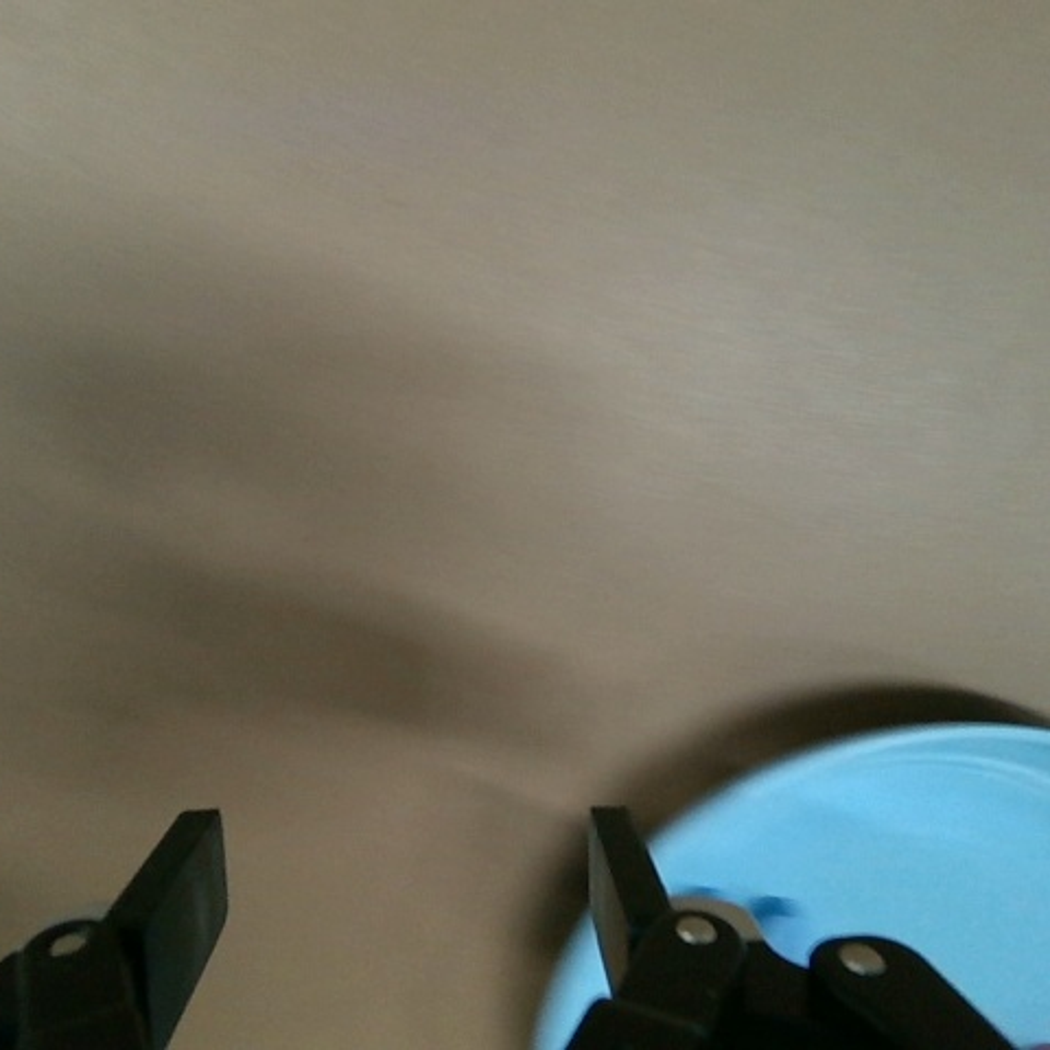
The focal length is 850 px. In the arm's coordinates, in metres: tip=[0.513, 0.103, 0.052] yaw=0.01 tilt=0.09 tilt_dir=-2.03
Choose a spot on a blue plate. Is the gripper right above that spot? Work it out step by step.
Blue plate: at (994, 847)
Spot straight below the gripper: (427, 717)
Error right in the image ≈ 0.147 m
Error up in the image ≈ -0.034 m
Image right, in the arm's axes = (cos(yaw), sin(yaw)) = (cos(0.01), sin(0.01)) = (1.000, 0.010)
Image up, in the arm's axes = (-sin(yaw), cos(yaw)) = (-0.010, 1.000)
Move = error right * image right + error up * image up = 0.147 * (1.000, 0.010) + (-0.034) * (-0.010, 1.000) = (0.147, -0.033) m
Goal = tip + move = (0.513, 0.103) + (0.147, -0.033) = (0.660, 0.070) m
Length of the move = sqrt(0.147^2 + (-0.033)^2) = 0.151 m
Lined up (within 0.02 m)? 0.151 >= 0.02, so no
